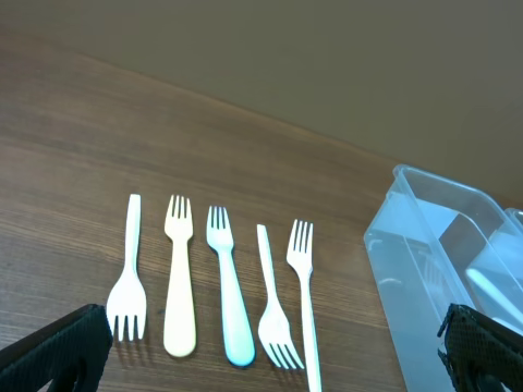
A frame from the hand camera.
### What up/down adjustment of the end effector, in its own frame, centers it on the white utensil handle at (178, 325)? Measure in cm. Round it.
down by 12 cm

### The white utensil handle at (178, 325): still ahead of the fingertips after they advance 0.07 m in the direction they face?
yes

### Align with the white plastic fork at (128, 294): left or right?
left

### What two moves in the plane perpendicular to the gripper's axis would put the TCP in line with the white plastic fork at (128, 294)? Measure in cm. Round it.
left by 11 cm, then down by 11 cm

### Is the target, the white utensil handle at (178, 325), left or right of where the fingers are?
left

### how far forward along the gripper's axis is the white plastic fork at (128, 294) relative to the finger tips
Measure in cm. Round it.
13 cm

